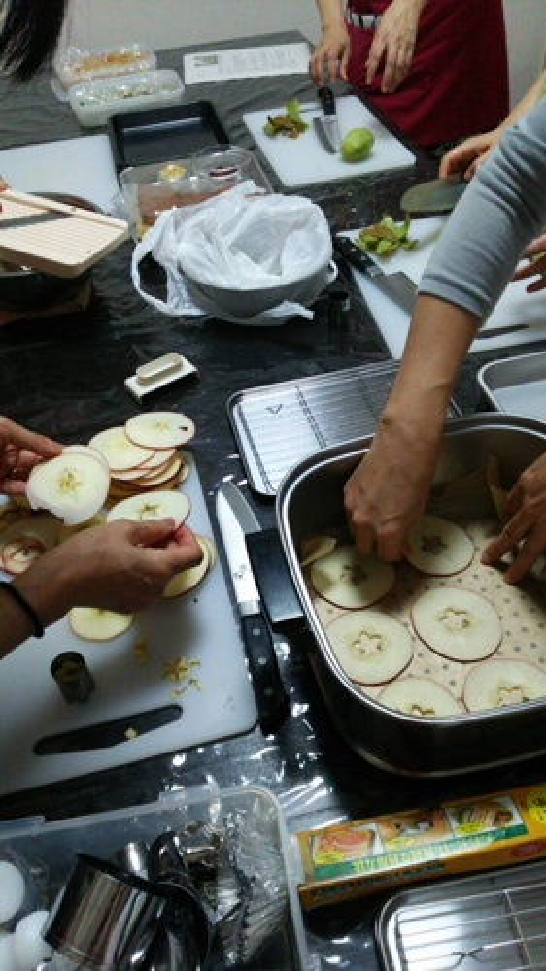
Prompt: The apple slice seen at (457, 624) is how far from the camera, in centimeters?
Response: Roughly 87.4 cm from the viewpoint.

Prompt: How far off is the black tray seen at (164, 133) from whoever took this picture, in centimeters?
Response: It's 162.3 cm away.

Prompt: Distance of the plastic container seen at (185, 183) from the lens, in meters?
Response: That's 1.401 m.

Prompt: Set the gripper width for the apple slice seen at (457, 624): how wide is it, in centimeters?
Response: It measures about 8.9 cm.

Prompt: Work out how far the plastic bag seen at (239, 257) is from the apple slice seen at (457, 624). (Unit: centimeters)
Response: Looks like 57.9 cm.

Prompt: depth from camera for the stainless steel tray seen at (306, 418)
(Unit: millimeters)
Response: 1064 mm from the camera.

